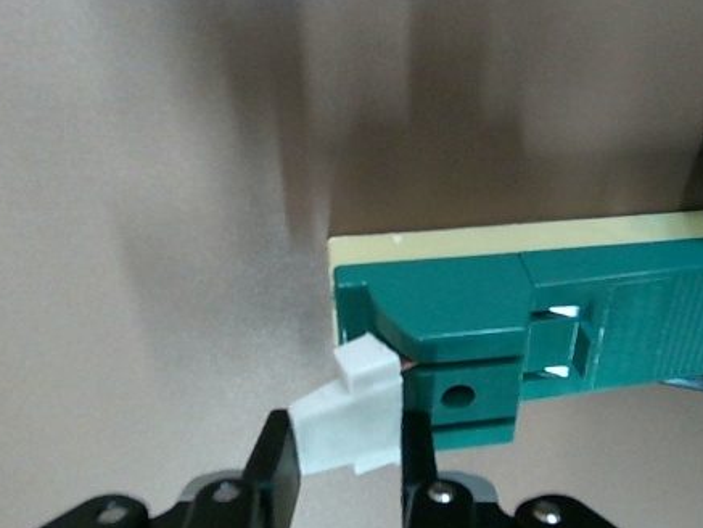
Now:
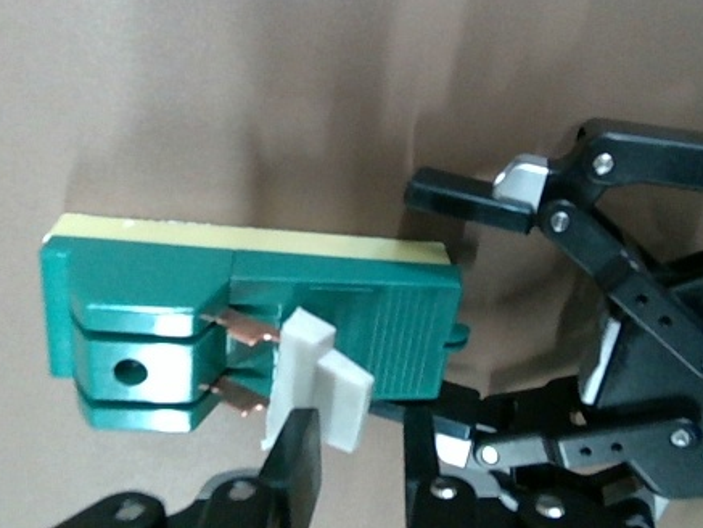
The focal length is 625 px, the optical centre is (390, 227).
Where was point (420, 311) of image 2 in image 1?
out of view
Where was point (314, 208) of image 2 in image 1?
[583, 191]
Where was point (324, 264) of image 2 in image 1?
[616, 255]
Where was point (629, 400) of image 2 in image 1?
out of view
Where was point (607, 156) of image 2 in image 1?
out of view
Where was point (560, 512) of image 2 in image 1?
on the gripper
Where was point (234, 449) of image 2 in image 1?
hidden
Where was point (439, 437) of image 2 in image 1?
out of view
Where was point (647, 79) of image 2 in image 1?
out of view
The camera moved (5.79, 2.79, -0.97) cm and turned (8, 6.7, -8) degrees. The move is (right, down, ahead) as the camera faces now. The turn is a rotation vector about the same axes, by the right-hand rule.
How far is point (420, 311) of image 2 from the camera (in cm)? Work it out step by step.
Match in image 1: out of view, so can't triangulate
Depth by eye ≈ 18.5 cm
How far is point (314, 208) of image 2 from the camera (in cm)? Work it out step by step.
Match in image 1: (583, 191)
Lens distortion: small
Corrected for the turn = (583, 191) rotated by (-8, -6.7, 8) degrees = (503, 300)
Parallax in x = 503 - 314 = 189 px
Pixels from centre = 503 - 390 = 113 px
Depth = (focal length * move right - pixels from centre * move ahead) / parallax = (625 * 5.79 - 113 * (-0.97)) / 189 = (3618.75 - (-109.61)) / 189 = 3728.36 / 189 = 19.7 cm
